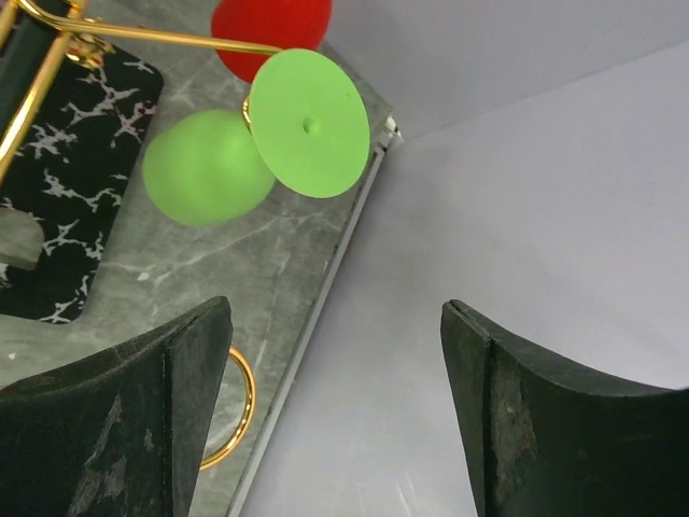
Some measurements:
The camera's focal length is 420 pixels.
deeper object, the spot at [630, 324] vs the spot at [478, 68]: the spot at [478, 68]
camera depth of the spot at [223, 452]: 18.0 cm
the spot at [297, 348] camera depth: 54.4 cm
